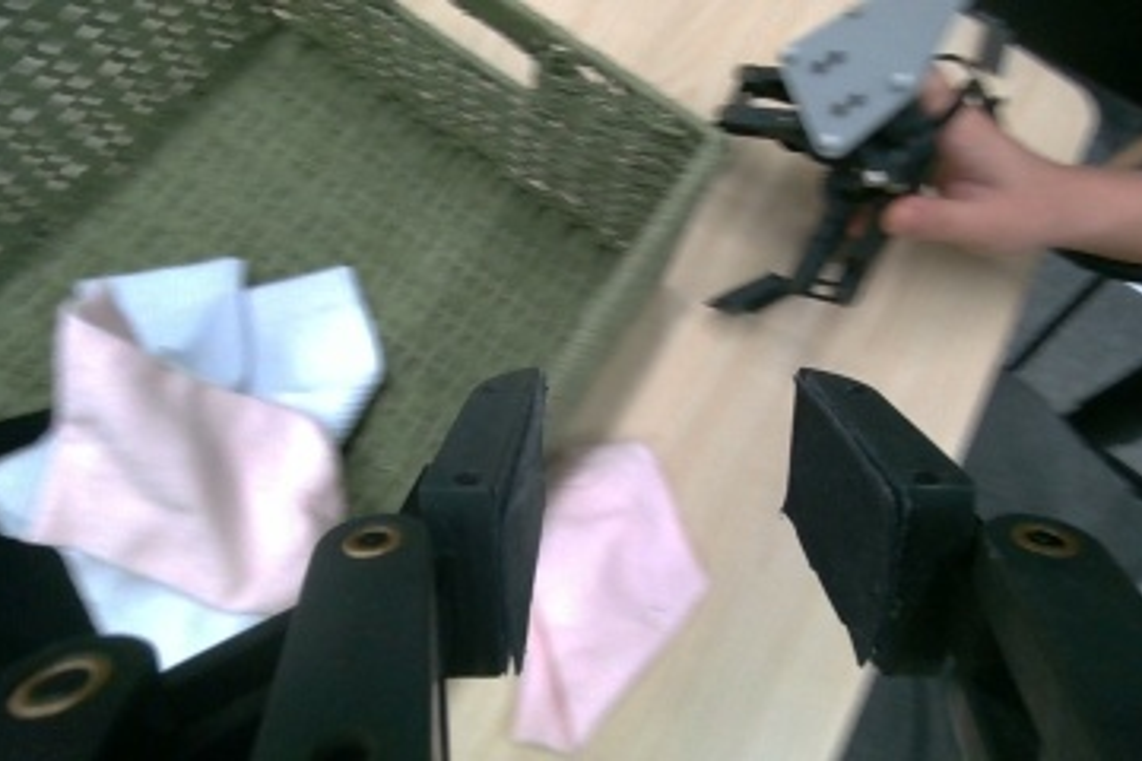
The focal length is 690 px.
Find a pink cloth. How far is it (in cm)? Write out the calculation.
Pixel: (620, 588)
Endpoints: (600, 721), (640, 448)
Apparent span = sqrt((640 - 600)**2 + (721 - 448)**2) = 276 px
Physical span ~ 12.7 cm
Distance from the camera = focal length * physical span / apparent span = 690 * 12.7 / 276 = 31.8 cm
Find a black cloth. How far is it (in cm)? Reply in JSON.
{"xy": [7, 607], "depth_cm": 25.8}
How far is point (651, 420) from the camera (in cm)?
35.4
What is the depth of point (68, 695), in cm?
5.2
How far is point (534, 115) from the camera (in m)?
0.32
